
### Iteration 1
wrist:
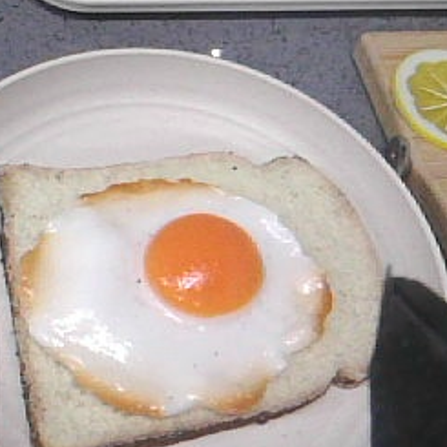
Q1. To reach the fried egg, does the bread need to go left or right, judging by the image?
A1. Right

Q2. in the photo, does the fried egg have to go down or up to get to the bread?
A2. Down


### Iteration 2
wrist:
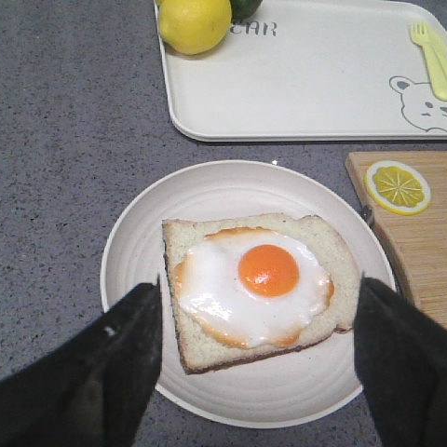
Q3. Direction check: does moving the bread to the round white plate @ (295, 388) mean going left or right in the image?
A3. Right

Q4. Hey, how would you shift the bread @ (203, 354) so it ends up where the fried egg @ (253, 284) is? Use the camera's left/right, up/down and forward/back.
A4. 2.9cm to the right, 3.7cm up and 2.5cm forward

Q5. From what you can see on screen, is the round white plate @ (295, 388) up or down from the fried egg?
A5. Down


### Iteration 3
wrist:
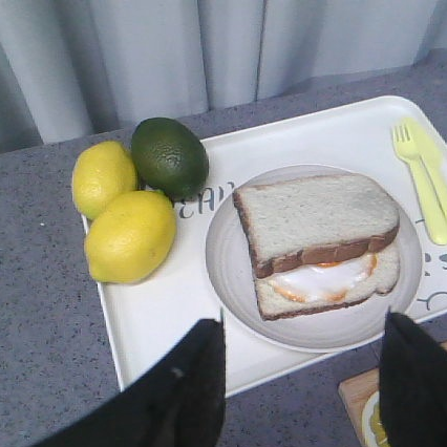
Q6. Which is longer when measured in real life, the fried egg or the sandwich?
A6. The sandwich

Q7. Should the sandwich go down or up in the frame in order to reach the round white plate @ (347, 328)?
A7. Down

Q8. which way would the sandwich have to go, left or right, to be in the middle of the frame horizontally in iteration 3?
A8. Left

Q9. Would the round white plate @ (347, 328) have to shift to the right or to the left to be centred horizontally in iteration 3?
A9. Left

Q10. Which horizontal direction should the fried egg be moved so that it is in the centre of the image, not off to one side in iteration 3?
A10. Left

